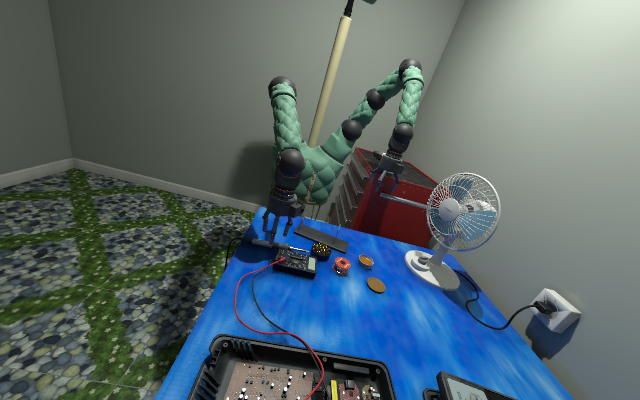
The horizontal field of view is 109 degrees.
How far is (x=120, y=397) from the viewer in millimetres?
878

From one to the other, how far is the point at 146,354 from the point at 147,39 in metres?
2.129

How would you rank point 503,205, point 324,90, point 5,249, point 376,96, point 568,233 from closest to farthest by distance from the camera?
point 568,233, point 503,205, point 376,96, point 324,90, point 5,249

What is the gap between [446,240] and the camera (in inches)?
32.82

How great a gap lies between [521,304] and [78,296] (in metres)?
1.952

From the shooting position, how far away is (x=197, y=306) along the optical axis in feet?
4.223

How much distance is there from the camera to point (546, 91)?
877 mm

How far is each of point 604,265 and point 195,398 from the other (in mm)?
977

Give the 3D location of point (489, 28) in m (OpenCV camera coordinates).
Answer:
(0.971, -0.982, 1.305)

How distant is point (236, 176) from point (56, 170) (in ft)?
4.999

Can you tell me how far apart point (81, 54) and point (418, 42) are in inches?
103.69

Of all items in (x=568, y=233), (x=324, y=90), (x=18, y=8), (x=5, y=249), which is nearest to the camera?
(x=568, y=233)

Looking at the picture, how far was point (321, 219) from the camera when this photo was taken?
2.391 meters

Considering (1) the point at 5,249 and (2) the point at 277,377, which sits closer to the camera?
(2) the point at 277,377

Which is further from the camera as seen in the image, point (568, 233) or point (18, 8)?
point (18, 8)

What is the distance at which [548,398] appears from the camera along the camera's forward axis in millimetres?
542

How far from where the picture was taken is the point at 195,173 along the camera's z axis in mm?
2187

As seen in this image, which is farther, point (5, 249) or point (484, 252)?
point (5, 249)

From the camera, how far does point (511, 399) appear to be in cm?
45.2

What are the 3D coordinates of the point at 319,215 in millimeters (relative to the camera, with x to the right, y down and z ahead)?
(-5, 161, 2372)

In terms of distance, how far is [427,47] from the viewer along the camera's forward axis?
176.8cm

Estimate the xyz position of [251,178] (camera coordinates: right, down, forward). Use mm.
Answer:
(-664, -208, 2207)

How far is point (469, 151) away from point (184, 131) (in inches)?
86.16
